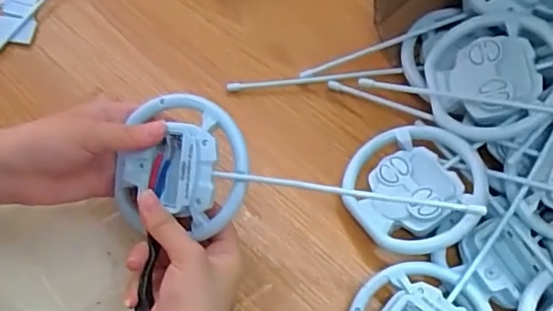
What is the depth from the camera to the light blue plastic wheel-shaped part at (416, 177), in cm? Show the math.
Edge pixels: (341, 184), (488, 184)
Real size parallel to the image plane: about 11.2 cm
Apparent size = 488 - 341 = 147 px
Focal length: about 580 px
Distance from the camera = focal length * real size / apparent size = 580 * 11.2 / 147 = 44.2 cm
